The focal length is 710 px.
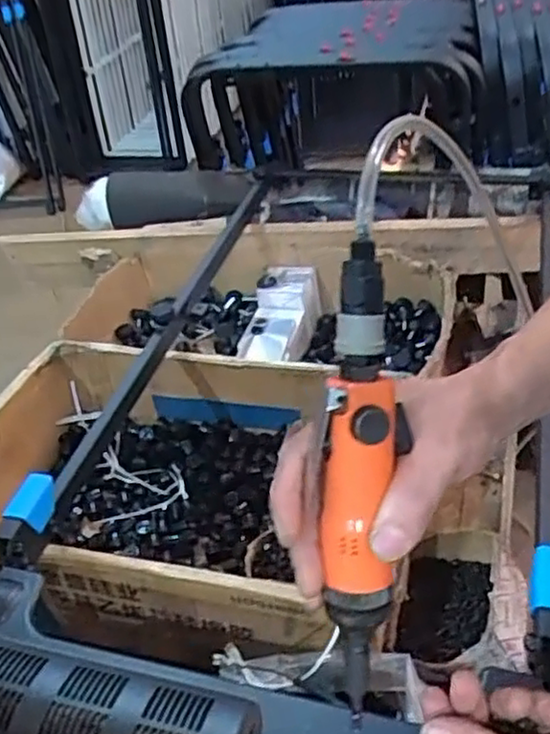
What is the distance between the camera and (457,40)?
1220 millimetres

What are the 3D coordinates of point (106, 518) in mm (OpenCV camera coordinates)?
(-226, 204, 947)

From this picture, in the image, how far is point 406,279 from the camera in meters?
1.158

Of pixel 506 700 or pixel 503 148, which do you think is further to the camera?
pixel 503 148

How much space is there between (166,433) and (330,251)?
433 millimetres

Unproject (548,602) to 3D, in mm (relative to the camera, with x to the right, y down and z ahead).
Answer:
(211, 181, 532)

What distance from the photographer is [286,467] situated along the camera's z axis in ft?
1.244

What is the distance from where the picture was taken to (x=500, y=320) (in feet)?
4.160

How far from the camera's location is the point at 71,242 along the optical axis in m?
1.313

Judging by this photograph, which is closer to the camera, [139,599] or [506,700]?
[506,700]

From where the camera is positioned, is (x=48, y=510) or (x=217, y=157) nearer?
(x=48, y=510)

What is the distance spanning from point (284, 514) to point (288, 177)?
998 mm

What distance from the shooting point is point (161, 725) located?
0.503 metres

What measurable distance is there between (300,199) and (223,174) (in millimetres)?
180

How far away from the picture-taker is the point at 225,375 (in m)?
0.967

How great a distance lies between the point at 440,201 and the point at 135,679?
91.9 cm

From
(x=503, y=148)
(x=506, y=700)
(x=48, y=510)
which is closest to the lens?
(x=506, y=700)

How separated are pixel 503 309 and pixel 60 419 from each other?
0.794 meters

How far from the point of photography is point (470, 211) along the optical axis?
46.21 inches

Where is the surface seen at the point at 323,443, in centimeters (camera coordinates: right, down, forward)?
(2.6, 4.0, 37.3)

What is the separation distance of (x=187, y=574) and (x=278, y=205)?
2.623ft

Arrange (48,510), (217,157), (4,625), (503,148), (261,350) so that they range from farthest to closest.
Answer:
(217,157)
(503,148)
(261,350)
(48,510)
(4,625)

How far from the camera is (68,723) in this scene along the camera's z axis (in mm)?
511
